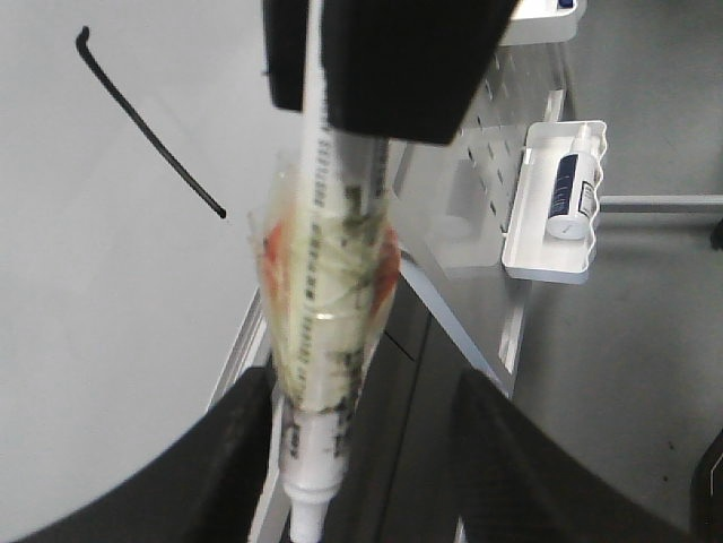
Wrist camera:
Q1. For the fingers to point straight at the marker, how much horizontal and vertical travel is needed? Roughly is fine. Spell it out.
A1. One centimetre left, two centimetres up.

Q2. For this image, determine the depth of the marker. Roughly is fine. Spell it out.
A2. Ten centimetres.

